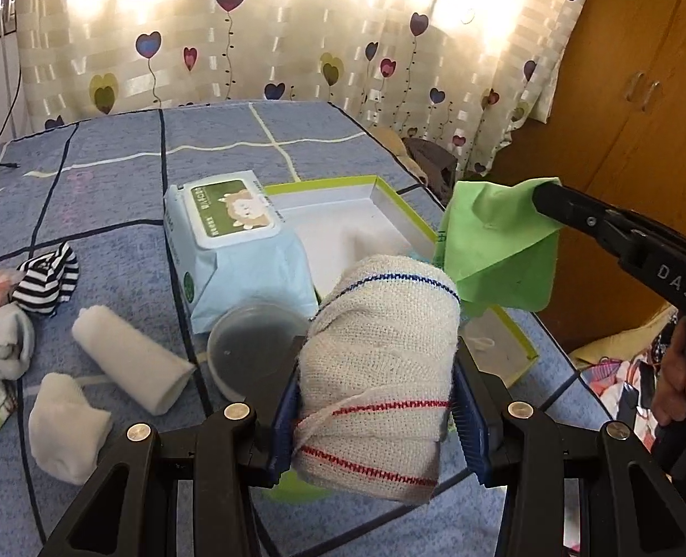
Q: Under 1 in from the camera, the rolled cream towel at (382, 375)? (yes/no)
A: no
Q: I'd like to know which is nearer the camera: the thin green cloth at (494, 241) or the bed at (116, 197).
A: thin green cloth
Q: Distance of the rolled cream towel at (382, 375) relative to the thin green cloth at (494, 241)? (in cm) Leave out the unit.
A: 14.1
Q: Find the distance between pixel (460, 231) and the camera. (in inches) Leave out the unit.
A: 8.0
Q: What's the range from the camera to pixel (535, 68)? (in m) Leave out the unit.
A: 0.706
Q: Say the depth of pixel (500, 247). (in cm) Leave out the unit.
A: 18.6
